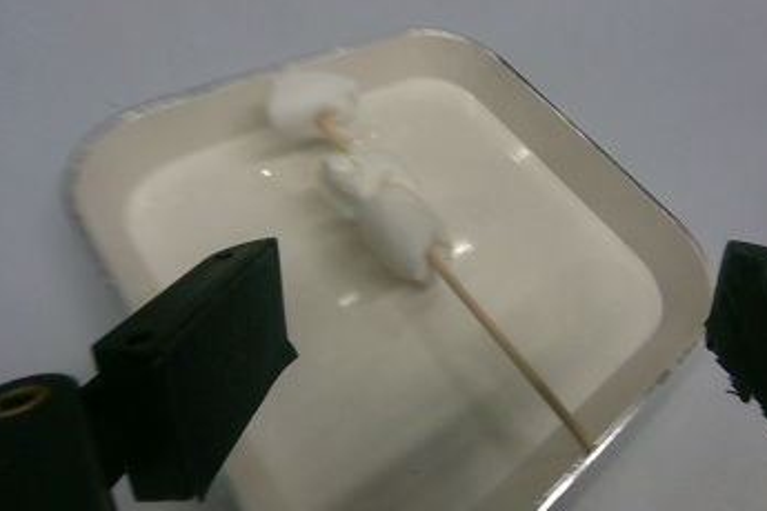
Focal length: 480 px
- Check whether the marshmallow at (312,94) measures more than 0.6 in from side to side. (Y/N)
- Y
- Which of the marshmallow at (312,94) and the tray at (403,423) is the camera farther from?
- the marshmallow
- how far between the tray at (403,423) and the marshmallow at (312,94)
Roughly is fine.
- 10 cm
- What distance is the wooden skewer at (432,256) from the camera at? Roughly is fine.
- 14 cm
